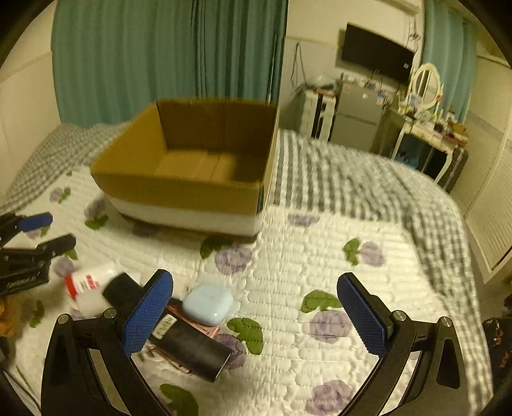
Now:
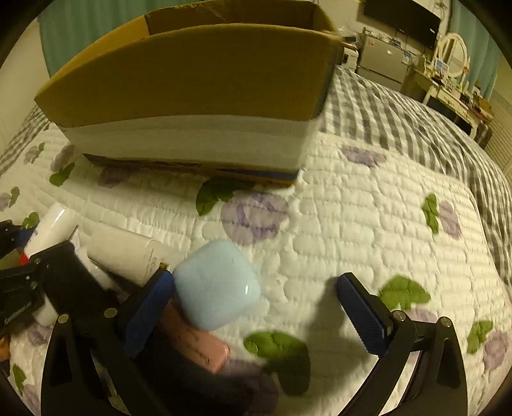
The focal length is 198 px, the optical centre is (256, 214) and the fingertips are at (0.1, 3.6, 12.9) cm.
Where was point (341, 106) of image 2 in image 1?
[293, 181]
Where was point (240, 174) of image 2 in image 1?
[224, 235]
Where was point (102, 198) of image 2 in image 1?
[137, 245]
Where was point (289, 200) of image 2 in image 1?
[252, 250]
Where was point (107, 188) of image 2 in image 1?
[140, 238]
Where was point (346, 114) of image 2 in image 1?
[296, 188]
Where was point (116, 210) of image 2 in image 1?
[148, 253]
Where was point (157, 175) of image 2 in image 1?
[175, 233]
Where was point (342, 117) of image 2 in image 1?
[293, 191]
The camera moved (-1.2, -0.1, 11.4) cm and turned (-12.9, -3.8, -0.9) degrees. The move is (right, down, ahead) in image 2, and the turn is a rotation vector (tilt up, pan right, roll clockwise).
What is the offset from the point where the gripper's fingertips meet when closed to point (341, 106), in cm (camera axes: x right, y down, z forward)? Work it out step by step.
Match in image 1: (293, 181)
Lens distortion: too large to triangulate
Depth ≈ 18.5 cm
Right of the camera ≈ 9.7 cm
Down from the camera ≈ -12.4 cm
Offset = (right, down, depth) − fingertips = (9.7, -12.4, 18.5) − (0.1, 3.6, 12.9) = (9.6, -16.0, 5.6) cm
Between the fingers? no
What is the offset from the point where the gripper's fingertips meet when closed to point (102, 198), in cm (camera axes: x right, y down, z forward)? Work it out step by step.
Match in image 1: (137, 245)
Lens distortion: too large to triangulate
Depth ≈ 13.9 cm
Right of the camera ≈ -13.9 cm
Down from the camera ≈ -1.4 cm
Offset = (right, down, depth) − fingertips = (-13.9, -1.4, 13.9) − (0.1, 3.6, 12.9) = (-14.0, -5.0, 1.0) cm
Between the fingers? no
